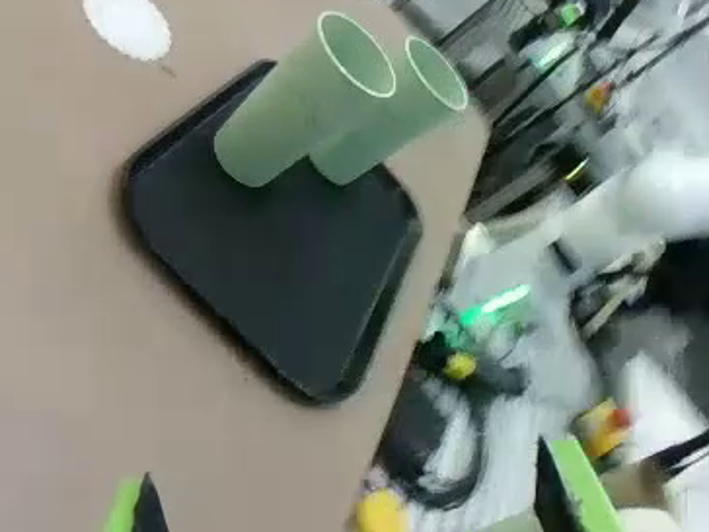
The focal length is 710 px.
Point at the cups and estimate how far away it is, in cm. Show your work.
Location: (304, 98)
Edge pixels: (243, 182), (371, 40)
Apparent size = √((371 − 243)² + (182 − 40)²) = 191 px
Real size ≈ 16.2 cm
Distance from the camera = focal length × real size / apparent size = 710 × 16.2 / 191 = 60.2 cm
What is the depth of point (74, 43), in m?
0.534
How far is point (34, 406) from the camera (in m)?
0.375
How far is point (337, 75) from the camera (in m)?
0.530
